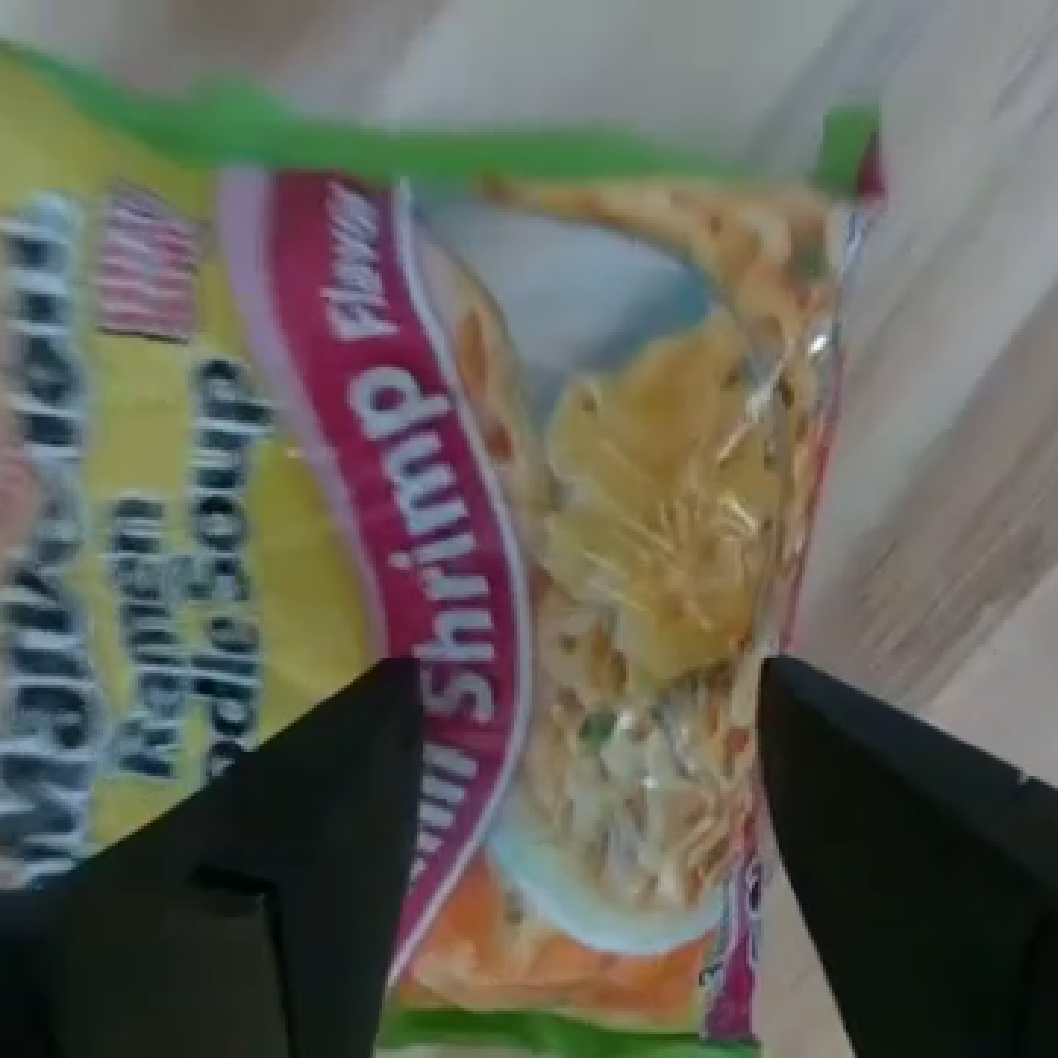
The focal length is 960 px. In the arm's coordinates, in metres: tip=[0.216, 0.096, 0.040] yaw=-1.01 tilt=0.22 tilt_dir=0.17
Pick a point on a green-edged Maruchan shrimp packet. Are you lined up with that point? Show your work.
Green-edged Maruchan shrimp packet: pixel (436, 504)
Going straight down, the gripper lands at: (587, 698)
Gap right in the image ≈ -0.018 m
Gap up in the image ≈ 0.023 m
Image right, in the arm's axes = (cos(yaw), sin(yaw)) = (cos(-1.01), sin(-1.01)) = (0.532, -0.847)
Image up, in the arm's axes = (-sin(yaw), cos(yaw)) = (0.847, 0.532)
Move = gap right × image right + gap up × image up = -0.018 × (0.532, -0.847) + 0.023 × (0.847, 0.532) = (0.010, 0.027) m
Target = tip + move = (0.216, 0.096) + (0.010, 0.027) = (0.226, 0.123) m
Length of the move = √(0.010² + 0.027²) = 0.029 m
Lined up (within 0.02 m)? 0.029 ≥ 0.02, so no
